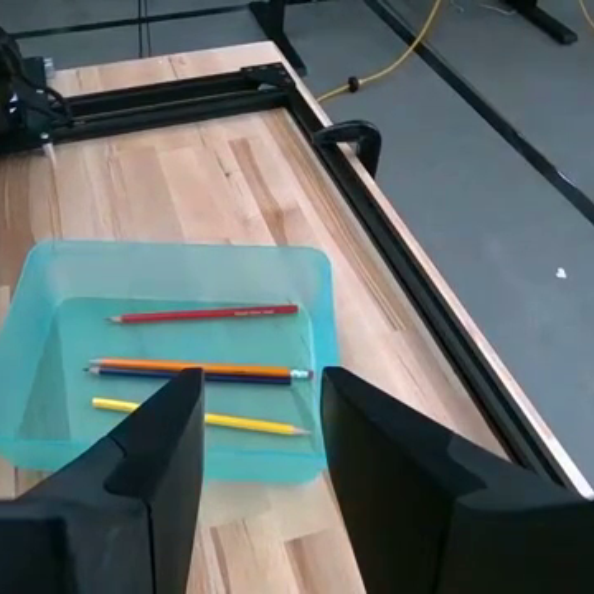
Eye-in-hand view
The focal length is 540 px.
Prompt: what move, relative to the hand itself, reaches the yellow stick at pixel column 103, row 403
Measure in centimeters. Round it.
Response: Left 11 cm; down 18 cm; forward 28 cm

